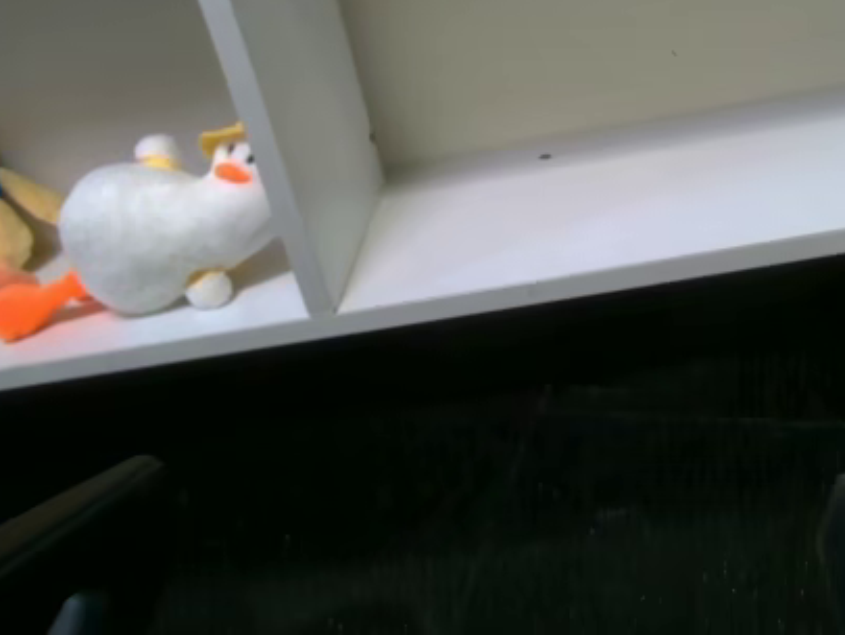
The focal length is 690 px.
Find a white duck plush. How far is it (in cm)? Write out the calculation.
Position in the image: (161, 228)
Edges: (110, 166), (134, 314)
Size in pixels = √((134 − 110)² + (314 − 166)²) = 150 px
Actual size ≈ 7.4 cm
Depth = focal length × actual size / size in pixels = 690 × 7.4 / 150 = 34.0 cm
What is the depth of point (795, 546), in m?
0.266
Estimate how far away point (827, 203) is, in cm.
33.4
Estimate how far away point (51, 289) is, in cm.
35.5
